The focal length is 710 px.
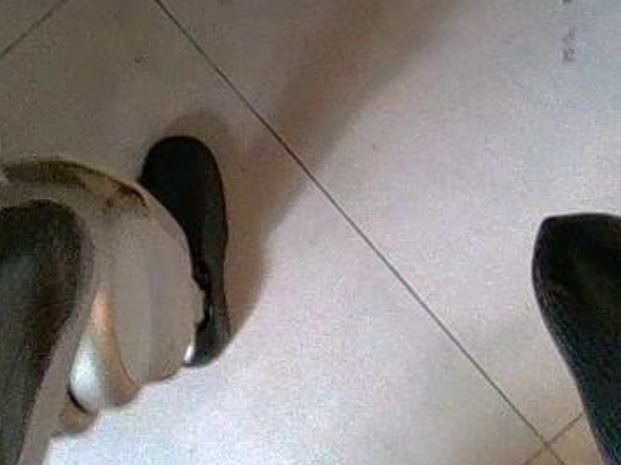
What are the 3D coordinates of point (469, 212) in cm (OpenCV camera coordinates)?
(13.7, -1.9, 62.4)

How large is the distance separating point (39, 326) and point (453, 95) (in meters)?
0.562

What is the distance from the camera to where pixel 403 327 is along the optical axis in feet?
2.077

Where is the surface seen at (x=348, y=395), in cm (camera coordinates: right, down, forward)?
(3.2, 14.1, 63.8)

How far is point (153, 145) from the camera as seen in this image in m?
0.599

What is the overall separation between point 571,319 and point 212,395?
566 millimetres

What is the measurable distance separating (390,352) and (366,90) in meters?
0.229

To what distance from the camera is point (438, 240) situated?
626 mm

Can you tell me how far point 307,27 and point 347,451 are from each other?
1.220 ft

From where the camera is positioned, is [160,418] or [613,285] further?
[160,418]

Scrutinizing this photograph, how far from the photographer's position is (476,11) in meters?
0.605

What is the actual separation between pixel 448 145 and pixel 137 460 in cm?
38.9

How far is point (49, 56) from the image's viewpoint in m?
0.583

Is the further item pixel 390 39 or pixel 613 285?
pixel 390 39

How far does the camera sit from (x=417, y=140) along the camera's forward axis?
0.615 m

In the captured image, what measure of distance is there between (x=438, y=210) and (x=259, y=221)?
0.155 m

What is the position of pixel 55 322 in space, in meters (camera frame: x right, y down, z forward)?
(-0.035, 0.012, 0.097)

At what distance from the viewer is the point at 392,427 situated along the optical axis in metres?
0.643

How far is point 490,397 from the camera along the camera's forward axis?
0.644 m

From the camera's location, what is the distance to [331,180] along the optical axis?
0.615 meters
